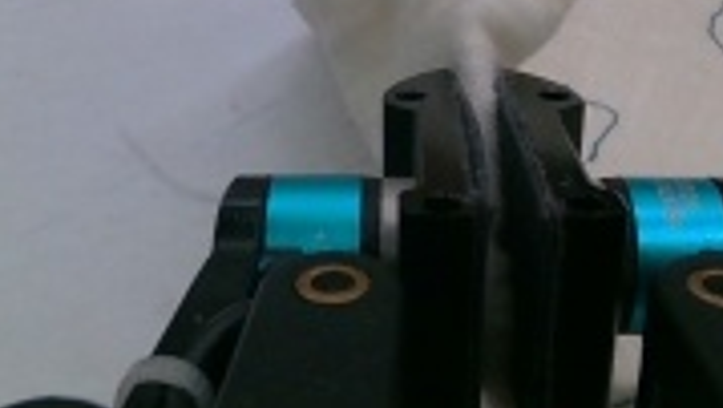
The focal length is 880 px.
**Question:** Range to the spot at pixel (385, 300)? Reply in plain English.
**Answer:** I'd say 7.0cm.

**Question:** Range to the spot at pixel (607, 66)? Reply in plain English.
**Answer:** I'd say 17.9cm.

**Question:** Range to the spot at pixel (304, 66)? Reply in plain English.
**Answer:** I'd say 19.7cm.

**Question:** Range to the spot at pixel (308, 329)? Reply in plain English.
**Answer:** I'd say 6.7cm.

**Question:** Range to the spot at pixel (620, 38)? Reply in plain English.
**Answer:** I'd say 18.4cm.

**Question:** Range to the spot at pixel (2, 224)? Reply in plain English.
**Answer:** I'd say 17.5cm.

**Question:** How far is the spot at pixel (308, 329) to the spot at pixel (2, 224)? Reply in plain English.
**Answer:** Somewhere around 12.7cm.

